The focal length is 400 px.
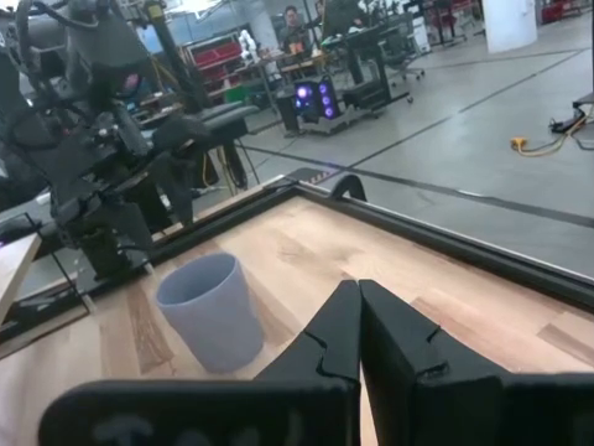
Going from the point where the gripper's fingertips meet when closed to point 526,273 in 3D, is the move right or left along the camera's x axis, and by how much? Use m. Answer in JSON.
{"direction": "right", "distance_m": 0.205}

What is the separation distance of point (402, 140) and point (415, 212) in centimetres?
149.7

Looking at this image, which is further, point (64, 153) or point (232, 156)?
point (232, 156)

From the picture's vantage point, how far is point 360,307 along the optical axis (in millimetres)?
85

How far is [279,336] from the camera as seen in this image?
0.436m

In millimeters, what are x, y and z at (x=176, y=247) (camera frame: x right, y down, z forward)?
(-220, 44, 743)

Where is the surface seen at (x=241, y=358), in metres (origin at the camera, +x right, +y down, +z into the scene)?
(-0.055, 0.137, 0.408)

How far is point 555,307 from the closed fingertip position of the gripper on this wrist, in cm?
32.0

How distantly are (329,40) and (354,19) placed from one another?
36.6cm

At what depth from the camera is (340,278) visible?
19.57 inches

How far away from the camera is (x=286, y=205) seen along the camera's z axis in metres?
0.785

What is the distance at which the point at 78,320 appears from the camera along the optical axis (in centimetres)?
63.2

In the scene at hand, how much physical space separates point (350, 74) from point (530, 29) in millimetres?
2315

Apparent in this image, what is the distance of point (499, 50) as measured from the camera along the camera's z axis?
5026 millimetres

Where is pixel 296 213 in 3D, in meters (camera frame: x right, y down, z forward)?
(0.000, -0.017, 0.730)

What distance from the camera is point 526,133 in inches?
117.74

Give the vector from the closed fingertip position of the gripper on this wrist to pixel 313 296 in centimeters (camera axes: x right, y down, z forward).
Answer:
(0.5, 6.9, 37.3)

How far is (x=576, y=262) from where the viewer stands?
161.8cm

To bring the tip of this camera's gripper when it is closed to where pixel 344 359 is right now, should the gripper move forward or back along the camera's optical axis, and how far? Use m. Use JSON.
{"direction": "back", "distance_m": 0.045}

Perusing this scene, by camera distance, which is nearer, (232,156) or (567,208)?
(232,156)

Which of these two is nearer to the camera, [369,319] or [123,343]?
[369,319]

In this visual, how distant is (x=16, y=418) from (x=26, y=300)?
0.303 meters

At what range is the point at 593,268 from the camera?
155.3 cm

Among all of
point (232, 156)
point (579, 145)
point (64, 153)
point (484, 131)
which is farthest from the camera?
point (484, 131)

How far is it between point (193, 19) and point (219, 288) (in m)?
5.365

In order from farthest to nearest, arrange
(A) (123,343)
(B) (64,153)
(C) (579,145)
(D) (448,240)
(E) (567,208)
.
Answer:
1. (C) (579,145)
2. (E) (567,208)
3. (A) (123,343)
4. (D) (448,240)
5. (B) (64,153)

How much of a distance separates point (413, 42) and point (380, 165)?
2779mm
